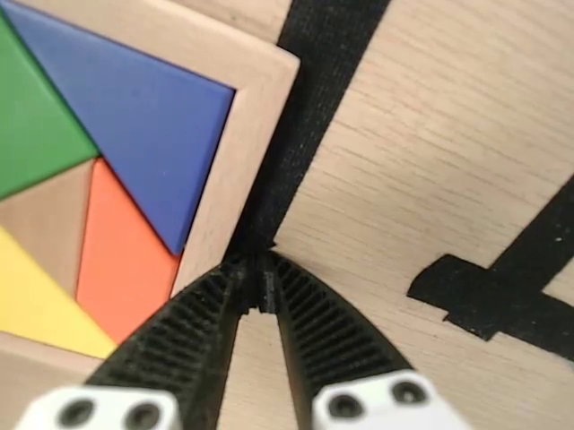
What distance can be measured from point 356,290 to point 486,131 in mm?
57

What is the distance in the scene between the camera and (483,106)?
9.4 cm

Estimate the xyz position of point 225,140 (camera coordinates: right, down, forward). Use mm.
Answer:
(-13, -16, 92)

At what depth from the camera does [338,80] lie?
0.092m

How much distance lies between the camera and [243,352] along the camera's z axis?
0.464 ft

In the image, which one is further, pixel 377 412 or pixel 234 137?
pixel 234 137

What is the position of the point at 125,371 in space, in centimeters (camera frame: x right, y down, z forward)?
(-3.1, 3.2, 8.0)

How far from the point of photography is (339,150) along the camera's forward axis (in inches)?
3.99

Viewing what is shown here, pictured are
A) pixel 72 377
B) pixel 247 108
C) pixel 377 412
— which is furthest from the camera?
pixel 72 377

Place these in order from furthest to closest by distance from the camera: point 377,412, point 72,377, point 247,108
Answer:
point 72,377, point 247,108, point 377,412

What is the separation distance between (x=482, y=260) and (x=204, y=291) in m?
0.078

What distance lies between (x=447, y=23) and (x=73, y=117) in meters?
0.083

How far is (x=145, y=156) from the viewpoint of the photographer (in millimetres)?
93

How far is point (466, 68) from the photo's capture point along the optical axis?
0.090 meters

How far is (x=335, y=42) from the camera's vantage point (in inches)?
3.48

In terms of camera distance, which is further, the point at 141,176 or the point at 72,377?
the point at 72,377

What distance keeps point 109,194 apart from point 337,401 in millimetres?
70

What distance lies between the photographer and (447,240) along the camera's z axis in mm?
113

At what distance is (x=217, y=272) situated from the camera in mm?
106

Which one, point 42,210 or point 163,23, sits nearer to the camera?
point 163,23

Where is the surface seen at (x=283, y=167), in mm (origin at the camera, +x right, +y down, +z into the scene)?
(0, -11, 104)

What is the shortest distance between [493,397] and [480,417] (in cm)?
1.2

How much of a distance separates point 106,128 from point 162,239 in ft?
0.106
